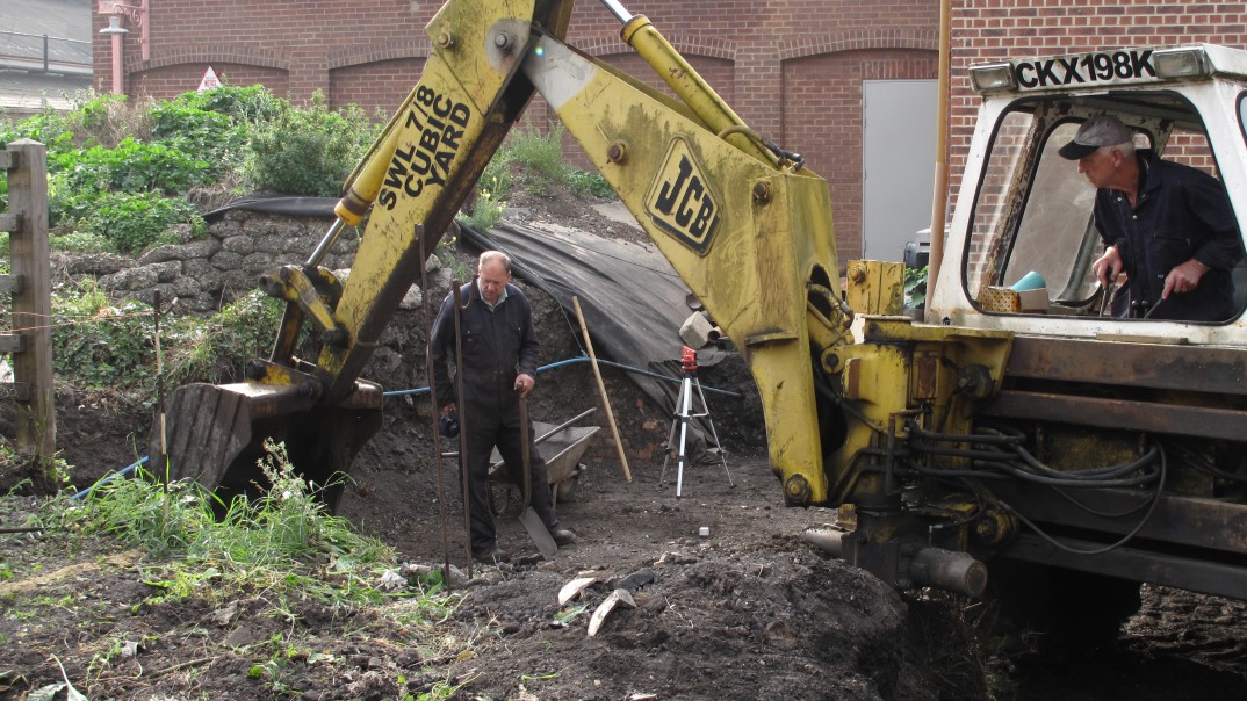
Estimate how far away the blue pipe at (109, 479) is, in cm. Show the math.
Endpoints: (70, 498), (148, 460)
Real size: about 44.3 cm
Apparent size = sqrt((148 - 70)^2 + (498 - 460)^2) = 87 px
Focal length: about 1340 px
Depth = focal length * real size / apparent size = 1340 * 44.3 / 87 = 682.3 cm
